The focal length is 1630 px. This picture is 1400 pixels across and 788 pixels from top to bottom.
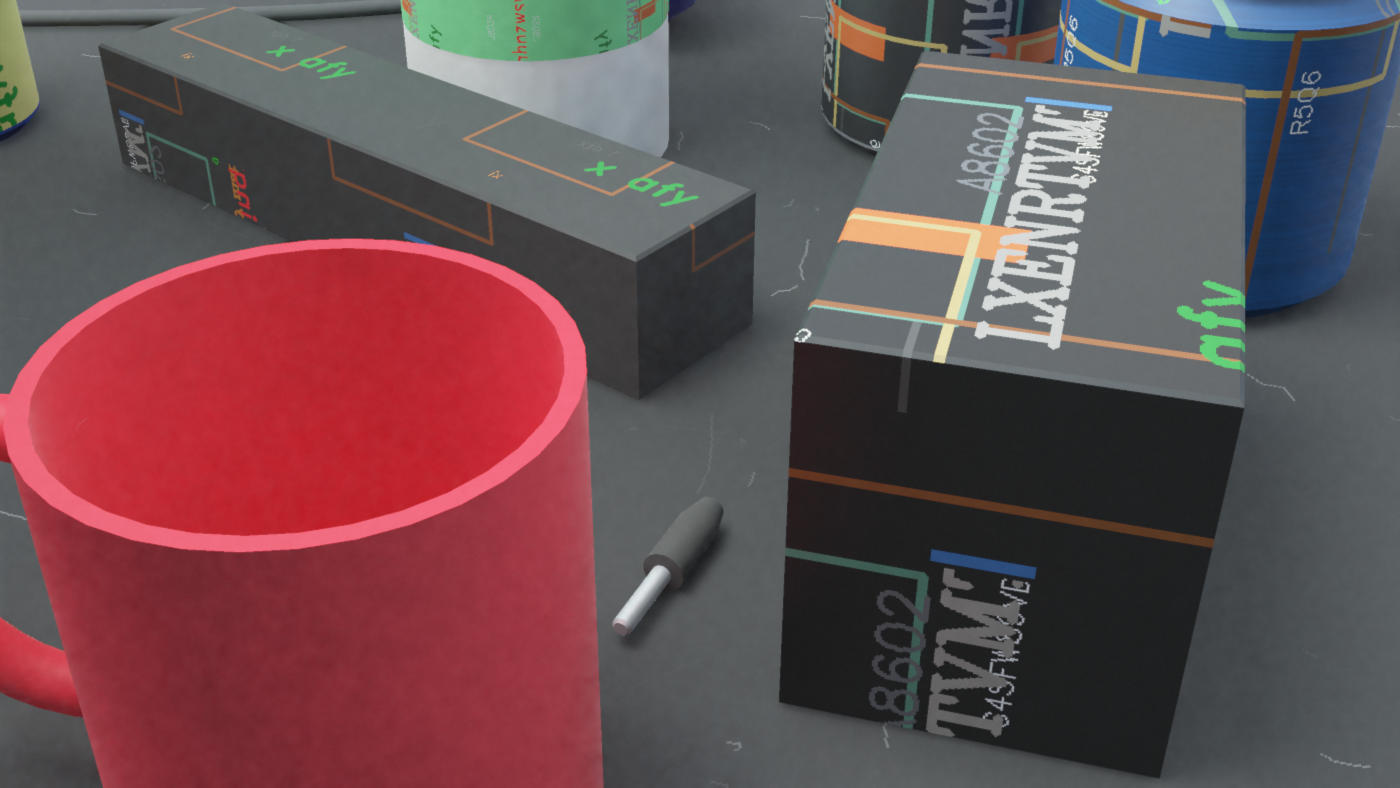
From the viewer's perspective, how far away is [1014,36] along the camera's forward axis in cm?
44.9

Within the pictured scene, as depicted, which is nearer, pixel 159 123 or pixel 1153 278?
pixel 1153 278

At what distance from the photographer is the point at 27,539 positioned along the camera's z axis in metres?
0.330

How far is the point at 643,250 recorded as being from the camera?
1.162ft

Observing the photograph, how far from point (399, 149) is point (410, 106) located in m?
0.026

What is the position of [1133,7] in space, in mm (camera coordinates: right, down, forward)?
(98, -88, 369)

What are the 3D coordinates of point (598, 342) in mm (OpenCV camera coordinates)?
(-23, -12, 372)

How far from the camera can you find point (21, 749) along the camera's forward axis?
281 mm

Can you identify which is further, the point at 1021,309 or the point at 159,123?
the point at 159,123

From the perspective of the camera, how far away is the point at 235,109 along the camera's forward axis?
16.69 inches

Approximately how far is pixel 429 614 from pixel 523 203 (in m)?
0.184

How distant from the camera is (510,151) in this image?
0.396 m

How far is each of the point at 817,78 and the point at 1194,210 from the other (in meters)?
0.261

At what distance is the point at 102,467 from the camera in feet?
0.793

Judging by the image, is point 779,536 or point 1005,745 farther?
point 779,536

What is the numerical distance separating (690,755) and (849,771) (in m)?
0.027

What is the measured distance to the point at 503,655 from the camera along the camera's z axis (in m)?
0.216
